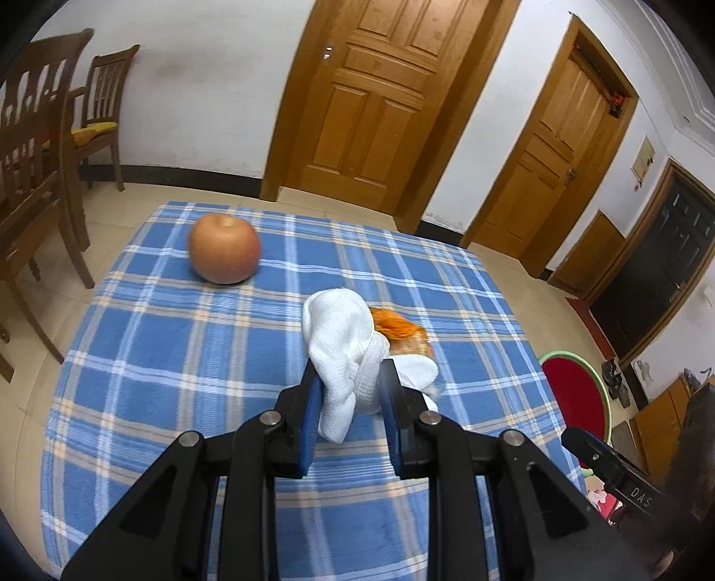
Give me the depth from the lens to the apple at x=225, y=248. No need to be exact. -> About 224 millimetres.
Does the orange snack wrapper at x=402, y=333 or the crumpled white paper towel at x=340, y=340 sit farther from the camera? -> Probably the orange snack wrapper.
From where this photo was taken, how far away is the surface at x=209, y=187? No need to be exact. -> That's 1385 millimetres.
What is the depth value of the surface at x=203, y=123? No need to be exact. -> That's 1099 millimetres.
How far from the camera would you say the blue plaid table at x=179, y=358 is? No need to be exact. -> Depth: 188 millimetres.
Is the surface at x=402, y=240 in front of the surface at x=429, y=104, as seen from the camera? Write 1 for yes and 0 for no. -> 1
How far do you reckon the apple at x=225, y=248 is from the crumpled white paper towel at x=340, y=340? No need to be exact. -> Somewhere around 166 millimetres.
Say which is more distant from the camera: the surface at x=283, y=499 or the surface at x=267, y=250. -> It would be the surface at x=267, y=250.
